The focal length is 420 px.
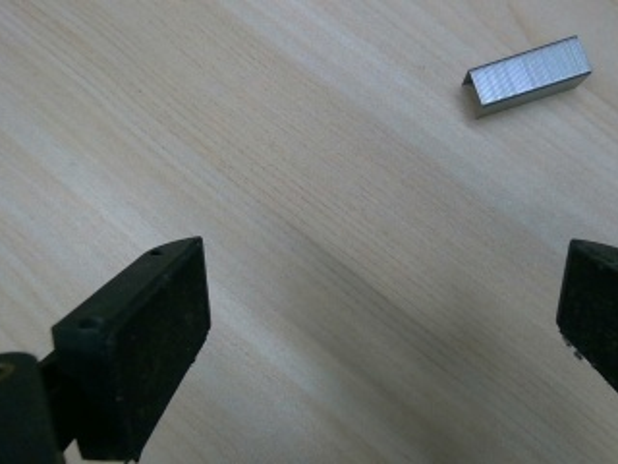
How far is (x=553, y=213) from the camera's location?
0.123m

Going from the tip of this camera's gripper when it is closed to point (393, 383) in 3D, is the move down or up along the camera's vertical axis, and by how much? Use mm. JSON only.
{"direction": "down", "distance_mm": 40}

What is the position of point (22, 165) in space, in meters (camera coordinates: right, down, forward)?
(-0.099, -0.023, 0.155)

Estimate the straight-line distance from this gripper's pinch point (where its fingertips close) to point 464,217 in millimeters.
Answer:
36

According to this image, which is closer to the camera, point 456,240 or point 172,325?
point 172,325

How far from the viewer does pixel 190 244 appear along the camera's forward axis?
9.1 cm

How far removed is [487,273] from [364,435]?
0.062 m

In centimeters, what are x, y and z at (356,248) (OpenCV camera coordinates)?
(1.5, 0.5, 13.2)

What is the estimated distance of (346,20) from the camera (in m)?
0.141

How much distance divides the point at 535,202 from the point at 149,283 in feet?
0.365

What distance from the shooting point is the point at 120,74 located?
0.152 m

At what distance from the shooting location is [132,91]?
0.151 meters

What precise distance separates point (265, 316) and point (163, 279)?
0.203 feet

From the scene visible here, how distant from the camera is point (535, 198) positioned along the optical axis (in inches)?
4.90

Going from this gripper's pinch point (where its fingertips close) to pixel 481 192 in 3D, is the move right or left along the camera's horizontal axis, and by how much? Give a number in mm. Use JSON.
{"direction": "right", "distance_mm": 35}

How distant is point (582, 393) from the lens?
4.58 inches

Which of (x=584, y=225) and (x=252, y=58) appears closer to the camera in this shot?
(x=584, y=225)

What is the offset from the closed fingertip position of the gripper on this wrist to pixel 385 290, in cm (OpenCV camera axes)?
(0.5, 1.2, 1.8)

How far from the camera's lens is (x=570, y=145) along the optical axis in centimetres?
12.4

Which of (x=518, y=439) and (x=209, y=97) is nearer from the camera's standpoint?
(x=518, y=439)

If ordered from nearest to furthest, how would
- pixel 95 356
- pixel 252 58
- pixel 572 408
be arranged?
pixel 95 356
pixel 572 408
pixel 252 58

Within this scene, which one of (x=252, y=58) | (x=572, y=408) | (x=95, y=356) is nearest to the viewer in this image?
(x=95, y=356)

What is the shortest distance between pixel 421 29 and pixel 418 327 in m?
0.097

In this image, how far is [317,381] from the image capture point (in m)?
0.129

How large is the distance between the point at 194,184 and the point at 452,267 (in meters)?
0.088

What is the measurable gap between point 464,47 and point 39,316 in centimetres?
16.6

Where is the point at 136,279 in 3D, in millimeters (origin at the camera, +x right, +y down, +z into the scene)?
(-30, 8, 76)
